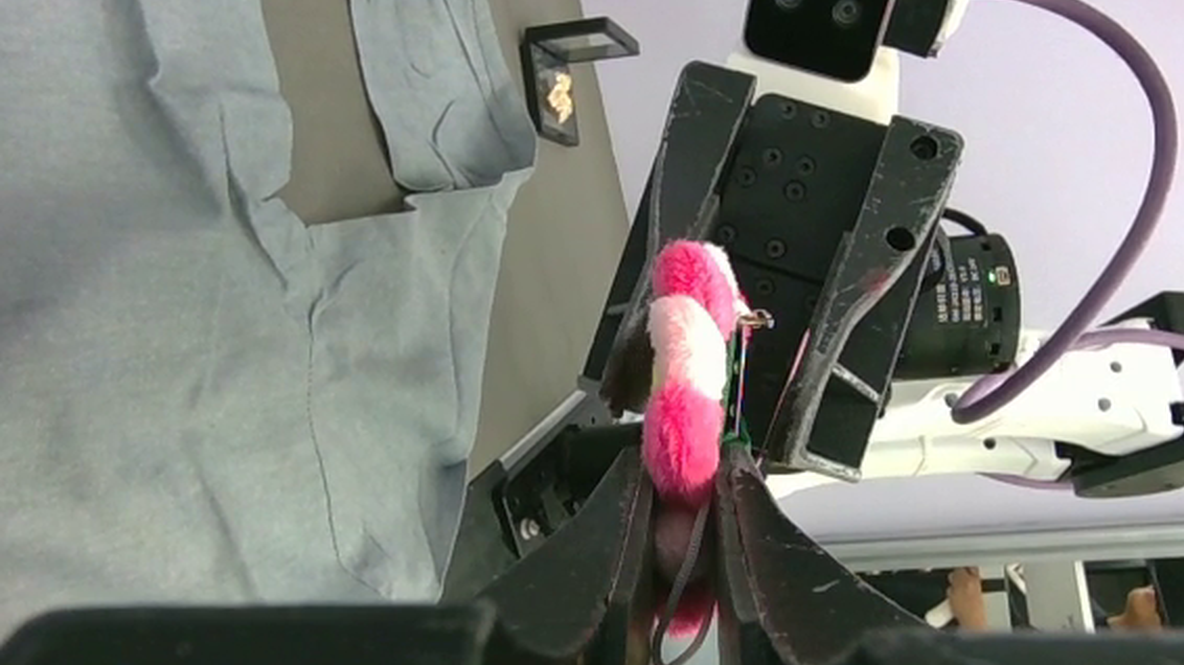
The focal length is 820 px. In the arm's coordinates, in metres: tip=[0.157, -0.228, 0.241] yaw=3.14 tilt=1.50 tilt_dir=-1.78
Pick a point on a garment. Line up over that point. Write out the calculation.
Garment: pixel (239, 387)
Spot straight below the gripper: left of the image
Offset right in the image ≈ 0.086 m
Offset up in the image ≈ 0.090 m
Image right, in the arm's axes = (cos(yaw), sin(yaw)) = (cos(3.14), sin(3.14)) = (-1.000, 0.002)
Image up, in the arm's axes = (-sin(yaw), cos(yaw)) = (-0.002, -1.000)
Move = offset right × image right + offset up × image up = 0.086 × (-1.000, 0.002) + 0.090 × (-0.002, -1.000) = (-0.086, -0.090) m
New position = tip + move = (0.157, -0.228) + (-0.086, -0.090) = (0.071, -0.318) m
Distance to move = √((-0.086)² + (-0.090)²) = 0.124 m
Lined up before moving (within 0.02 m)? 0.124 ≥ 0.02, so no
